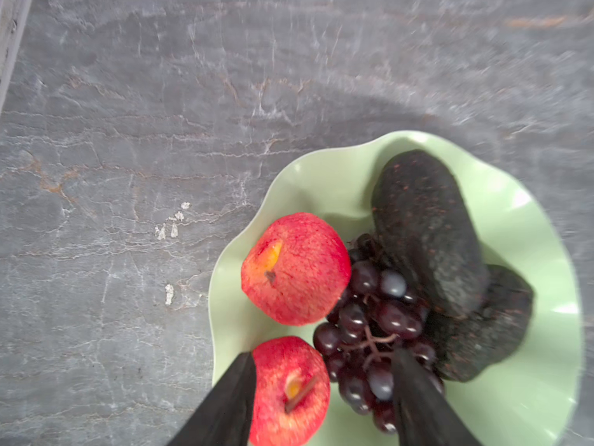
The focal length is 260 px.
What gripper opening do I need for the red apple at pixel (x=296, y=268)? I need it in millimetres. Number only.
49
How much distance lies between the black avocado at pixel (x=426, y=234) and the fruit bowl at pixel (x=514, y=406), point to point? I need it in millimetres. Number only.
135
